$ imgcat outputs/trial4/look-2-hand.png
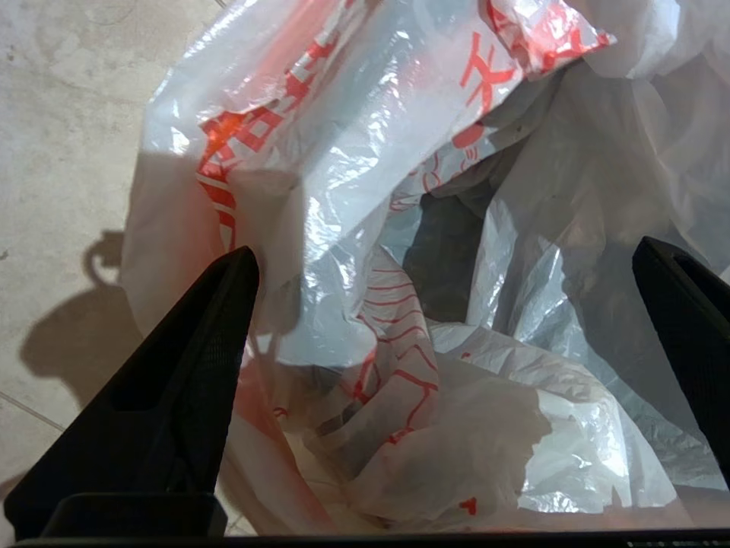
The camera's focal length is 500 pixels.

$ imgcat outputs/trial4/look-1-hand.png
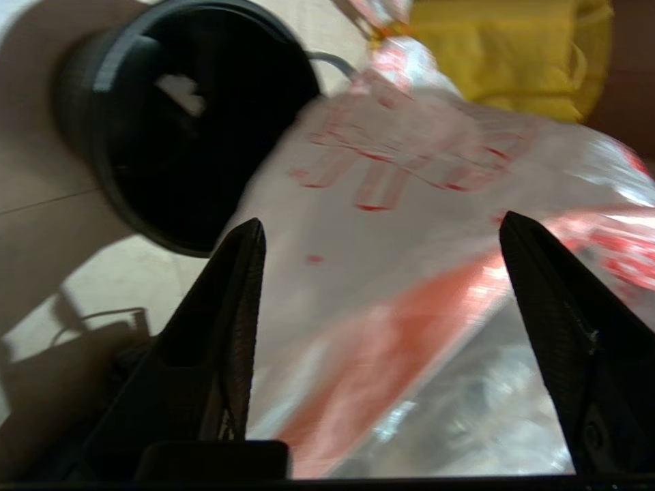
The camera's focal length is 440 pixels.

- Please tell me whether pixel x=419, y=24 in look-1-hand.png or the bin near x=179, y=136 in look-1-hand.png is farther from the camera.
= pixel x=419, y=24 in look-1-hand.png
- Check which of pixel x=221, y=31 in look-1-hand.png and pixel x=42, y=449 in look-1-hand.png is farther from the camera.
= pixel x=42, y=449 in look-1-hand.png
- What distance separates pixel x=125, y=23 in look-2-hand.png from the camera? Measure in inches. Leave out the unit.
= 14.1
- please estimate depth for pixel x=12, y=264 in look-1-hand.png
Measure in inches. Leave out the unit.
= 23.0
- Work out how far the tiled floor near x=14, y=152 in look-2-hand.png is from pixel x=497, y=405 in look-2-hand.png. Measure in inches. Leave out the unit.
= 14.0
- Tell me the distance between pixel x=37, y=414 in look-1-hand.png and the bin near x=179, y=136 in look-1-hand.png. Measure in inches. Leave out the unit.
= 18.1
